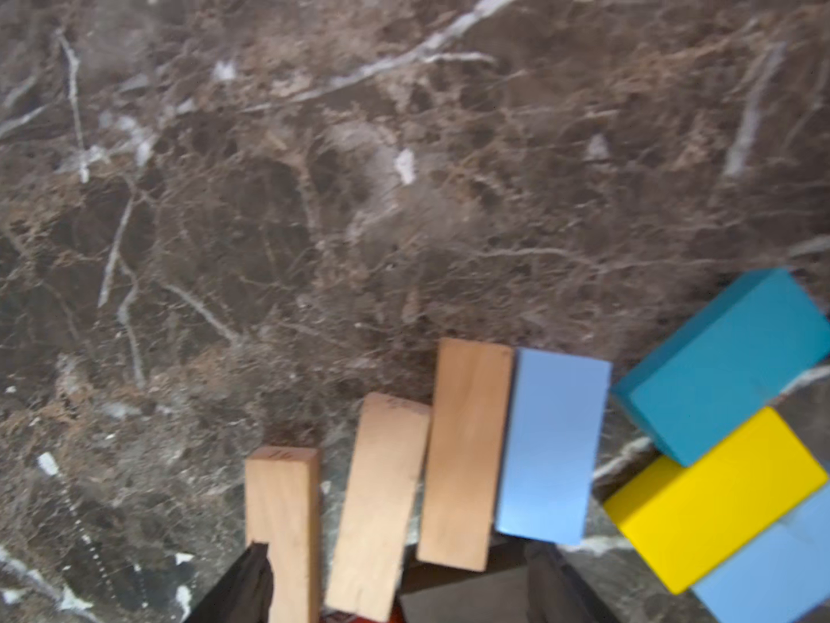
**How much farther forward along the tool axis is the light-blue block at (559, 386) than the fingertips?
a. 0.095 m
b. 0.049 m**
b

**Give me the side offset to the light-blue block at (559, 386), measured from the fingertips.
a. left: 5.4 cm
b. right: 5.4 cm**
b

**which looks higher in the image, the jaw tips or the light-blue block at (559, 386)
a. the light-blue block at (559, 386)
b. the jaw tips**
a

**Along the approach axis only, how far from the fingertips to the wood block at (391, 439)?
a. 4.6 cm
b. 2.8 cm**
a

